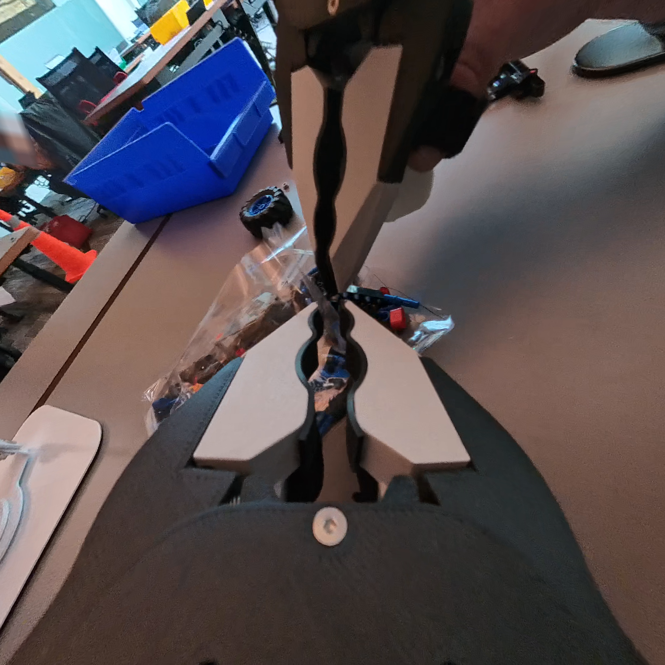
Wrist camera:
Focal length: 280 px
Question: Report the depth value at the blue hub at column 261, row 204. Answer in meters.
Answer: It's about 0.303 m away.

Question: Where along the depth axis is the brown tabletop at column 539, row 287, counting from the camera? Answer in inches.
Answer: 6.3 in.

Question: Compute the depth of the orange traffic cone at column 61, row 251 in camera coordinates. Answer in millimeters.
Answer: The depth is 2476 mm.

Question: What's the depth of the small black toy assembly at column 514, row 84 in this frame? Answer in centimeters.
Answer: It's 24.0 cm away.

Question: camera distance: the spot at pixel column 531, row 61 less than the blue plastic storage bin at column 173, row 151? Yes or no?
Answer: Yes

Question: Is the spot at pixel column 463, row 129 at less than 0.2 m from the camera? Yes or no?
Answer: Yes

